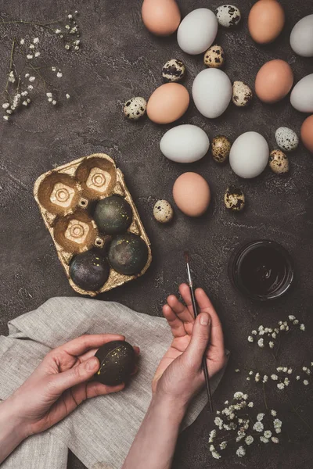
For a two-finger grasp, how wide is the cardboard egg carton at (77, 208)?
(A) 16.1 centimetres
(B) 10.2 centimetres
B
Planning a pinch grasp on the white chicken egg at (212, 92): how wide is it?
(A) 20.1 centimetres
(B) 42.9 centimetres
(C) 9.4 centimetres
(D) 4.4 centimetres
D
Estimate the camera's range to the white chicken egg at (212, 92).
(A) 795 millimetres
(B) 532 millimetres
A
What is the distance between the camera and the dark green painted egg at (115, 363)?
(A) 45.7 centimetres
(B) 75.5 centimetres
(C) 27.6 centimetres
B
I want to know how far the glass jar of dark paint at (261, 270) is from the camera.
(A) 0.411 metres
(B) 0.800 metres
B
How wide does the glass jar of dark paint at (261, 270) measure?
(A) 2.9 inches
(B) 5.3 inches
A
